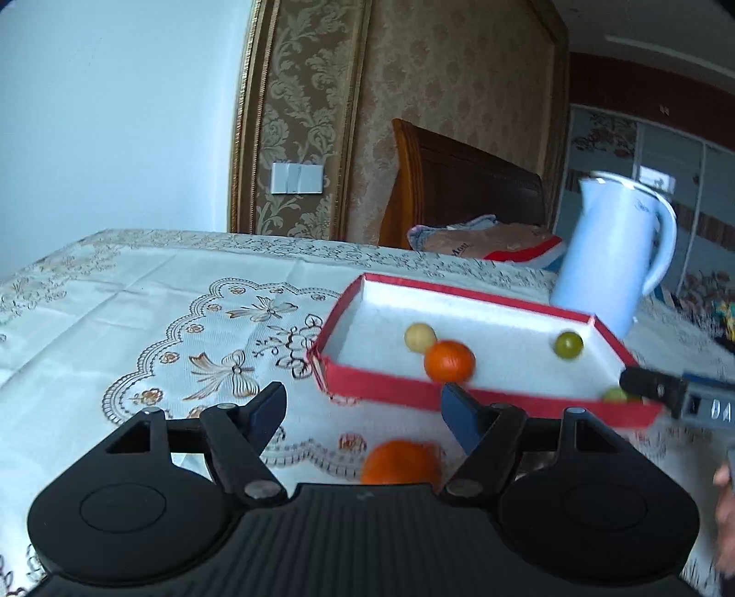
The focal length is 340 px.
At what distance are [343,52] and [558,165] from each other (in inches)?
108.73

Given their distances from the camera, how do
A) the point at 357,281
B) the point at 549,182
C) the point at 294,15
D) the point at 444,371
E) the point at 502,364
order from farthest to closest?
the point at 549,182 → the point at 294,15 → the point at 357,281 → the point at 502,364 → the point at 444,371

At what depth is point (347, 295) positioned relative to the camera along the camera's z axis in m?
0.360

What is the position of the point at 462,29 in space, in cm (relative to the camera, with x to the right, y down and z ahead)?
(49.6, -138.9, 125.9)

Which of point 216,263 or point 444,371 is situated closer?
point 444,371

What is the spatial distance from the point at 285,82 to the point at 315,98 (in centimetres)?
11.8

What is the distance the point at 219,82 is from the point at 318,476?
934mm

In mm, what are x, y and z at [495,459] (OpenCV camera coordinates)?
(30, 35, 69)

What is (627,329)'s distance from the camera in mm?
430

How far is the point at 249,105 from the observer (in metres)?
0.761

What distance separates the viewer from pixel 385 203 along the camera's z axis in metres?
1.343

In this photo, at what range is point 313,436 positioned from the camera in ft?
0.704

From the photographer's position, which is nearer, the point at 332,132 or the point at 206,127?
the point at 206,127

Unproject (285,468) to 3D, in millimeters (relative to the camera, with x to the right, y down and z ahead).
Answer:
(-46, 97, 187)

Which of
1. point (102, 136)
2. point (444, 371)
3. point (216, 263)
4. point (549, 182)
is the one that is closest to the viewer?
point (444, 371)

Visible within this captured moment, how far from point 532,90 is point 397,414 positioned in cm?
271.5

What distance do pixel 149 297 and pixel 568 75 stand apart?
412.0 centimetres

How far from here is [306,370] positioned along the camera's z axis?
0.279 meters

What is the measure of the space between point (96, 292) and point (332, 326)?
322mm

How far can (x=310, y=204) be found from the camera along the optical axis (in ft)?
3.414

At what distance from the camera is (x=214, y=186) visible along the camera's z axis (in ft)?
2.723

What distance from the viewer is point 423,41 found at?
1.135 metres

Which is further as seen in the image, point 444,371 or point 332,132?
point 332,132
